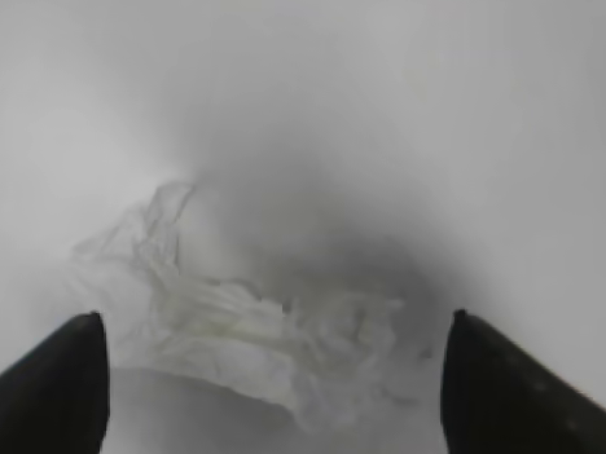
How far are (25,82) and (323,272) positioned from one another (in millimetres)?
114

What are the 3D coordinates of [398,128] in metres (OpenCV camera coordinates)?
(0.032, -0.034, 0.218)

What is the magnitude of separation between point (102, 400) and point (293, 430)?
0.114 meters

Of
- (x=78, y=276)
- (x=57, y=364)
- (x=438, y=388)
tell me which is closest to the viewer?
(x=57, y=364)

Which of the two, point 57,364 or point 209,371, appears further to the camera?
point 209,371

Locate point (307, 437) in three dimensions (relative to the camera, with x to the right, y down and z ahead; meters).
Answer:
(0.001, 0.071, 0.220)

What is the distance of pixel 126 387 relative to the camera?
20.8 cm

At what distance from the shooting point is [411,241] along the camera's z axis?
222mm

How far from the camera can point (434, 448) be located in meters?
0.229

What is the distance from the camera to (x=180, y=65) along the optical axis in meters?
0.203

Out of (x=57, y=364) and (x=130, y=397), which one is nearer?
(x=57, y=364)

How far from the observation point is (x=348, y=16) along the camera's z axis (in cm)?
21.1

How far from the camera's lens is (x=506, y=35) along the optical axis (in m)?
0.221

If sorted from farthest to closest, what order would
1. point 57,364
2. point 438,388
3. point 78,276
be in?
point 438,388, point 78,276, point 57,364

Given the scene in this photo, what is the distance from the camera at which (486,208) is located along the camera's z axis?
225 mm

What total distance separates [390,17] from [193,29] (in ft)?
0.217

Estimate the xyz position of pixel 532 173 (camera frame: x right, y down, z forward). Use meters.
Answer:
(0.080, -0.019, 0.227)

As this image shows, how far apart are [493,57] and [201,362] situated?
143mm

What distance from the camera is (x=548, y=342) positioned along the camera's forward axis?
23.3 cm

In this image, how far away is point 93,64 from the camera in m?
0.198

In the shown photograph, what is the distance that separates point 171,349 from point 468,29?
146mm

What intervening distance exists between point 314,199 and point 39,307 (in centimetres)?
9.6
